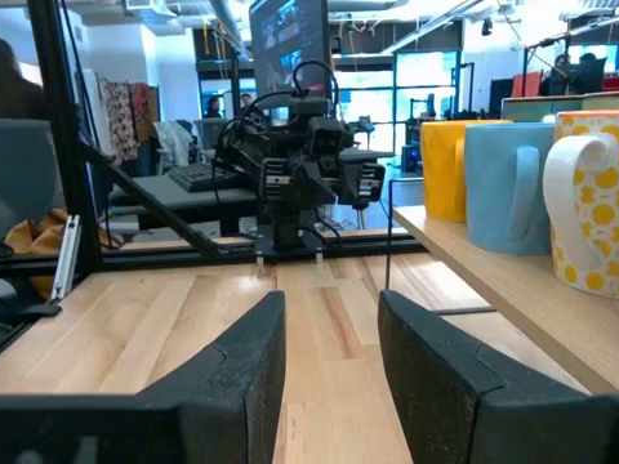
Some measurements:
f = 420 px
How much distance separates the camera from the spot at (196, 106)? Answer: 5.38 m.
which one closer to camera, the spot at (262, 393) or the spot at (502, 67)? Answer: The spot at (262, 393).
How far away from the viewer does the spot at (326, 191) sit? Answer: 0.56 m.
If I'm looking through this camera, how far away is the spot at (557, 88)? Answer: 4.69 m.
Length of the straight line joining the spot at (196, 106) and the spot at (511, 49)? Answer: 4.01 m.
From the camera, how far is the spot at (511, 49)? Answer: 5.26 m.
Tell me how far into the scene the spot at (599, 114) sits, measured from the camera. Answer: 0.23 m.
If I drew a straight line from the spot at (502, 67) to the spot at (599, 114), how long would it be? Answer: 5.90 m.
